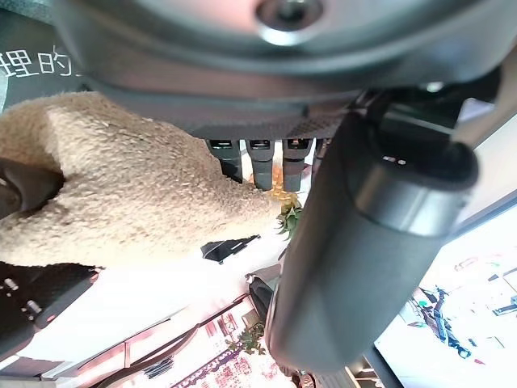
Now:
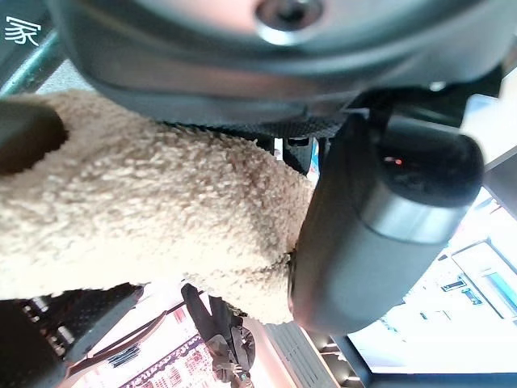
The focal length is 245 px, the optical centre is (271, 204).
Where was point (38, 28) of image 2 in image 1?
hidden
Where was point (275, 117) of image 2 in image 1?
on the gripper
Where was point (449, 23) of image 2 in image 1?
on the gripper
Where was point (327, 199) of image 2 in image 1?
on the gripper
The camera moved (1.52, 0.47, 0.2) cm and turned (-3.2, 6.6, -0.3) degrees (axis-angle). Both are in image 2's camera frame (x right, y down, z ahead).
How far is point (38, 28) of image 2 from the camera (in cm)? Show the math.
In image 1: hidden, so can't triangulate
Estimated depth ≈ 23.8 cm
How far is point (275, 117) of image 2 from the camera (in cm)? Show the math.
In image 1: it moves with the camera, so can't triangulate
Estimated depth ≈ 6.3 cm
